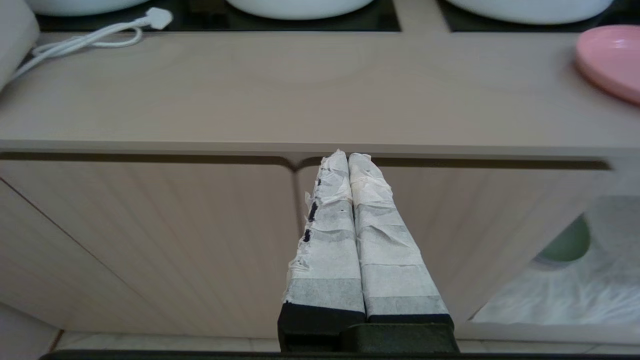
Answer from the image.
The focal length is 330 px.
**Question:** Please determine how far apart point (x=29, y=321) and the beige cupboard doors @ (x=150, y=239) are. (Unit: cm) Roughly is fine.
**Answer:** 82 centimeters

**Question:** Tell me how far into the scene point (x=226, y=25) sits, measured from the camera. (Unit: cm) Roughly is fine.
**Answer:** 55 centimeters

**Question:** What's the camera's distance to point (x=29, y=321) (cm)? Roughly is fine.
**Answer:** 99 centimeters

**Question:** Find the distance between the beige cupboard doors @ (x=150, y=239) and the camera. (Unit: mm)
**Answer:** 549 millimeters

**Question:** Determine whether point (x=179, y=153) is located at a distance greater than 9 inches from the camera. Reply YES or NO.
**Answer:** YES

